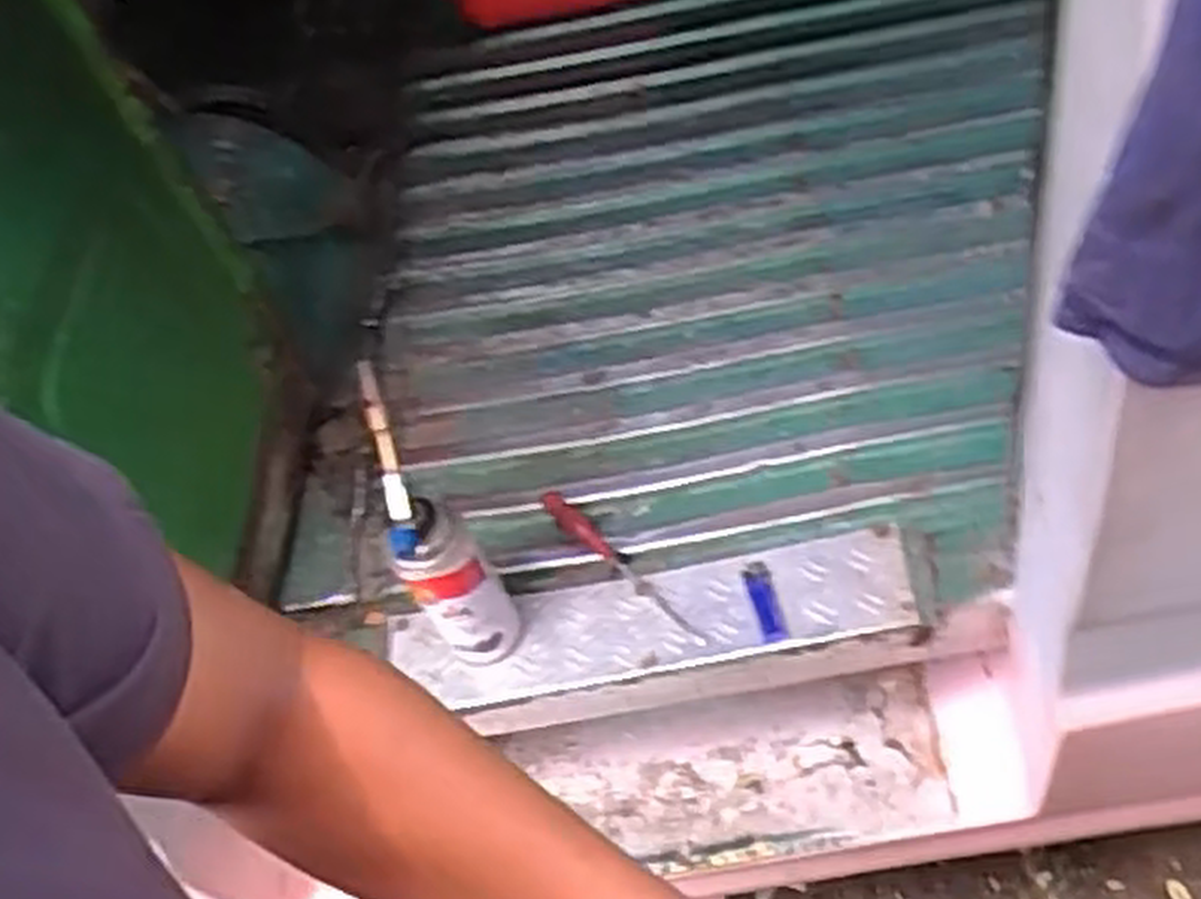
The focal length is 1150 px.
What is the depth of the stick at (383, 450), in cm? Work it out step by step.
Edge pixels: (364, 358), (403, 523)
Real size across the line of sight ≈ 12.5 cm
Size in the image = √((403 − 364)² + (523 − 358)²) = 170 px
Distance = focal length × real size / size in the image = 1150 × 12.5 / 170 = 84.6 cm
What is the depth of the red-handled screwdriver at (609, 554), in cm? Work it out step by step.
Edge pixels: (543, 494), (707, 643)
Real size across the line of sight ≈ 20.3 cm
Size in the image = √((707 − 543)² + (643 − 494)²) = 222 px
Distance = focal length × real size / size in the image = 1150 × 20.3 / 222 = 105.2 cm
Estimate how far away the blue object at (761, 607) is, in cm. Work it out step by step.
Edge pixels: (752, 561), (776, 642)
Real size across the line of sight ≈ 7.5 cm
Size in the image = √((776 − 752)² + (642 − 561)²) = 84 px
Distance = focal length × real size / size in the image = 1150 × 7.5 / 84 = 102.7 cm
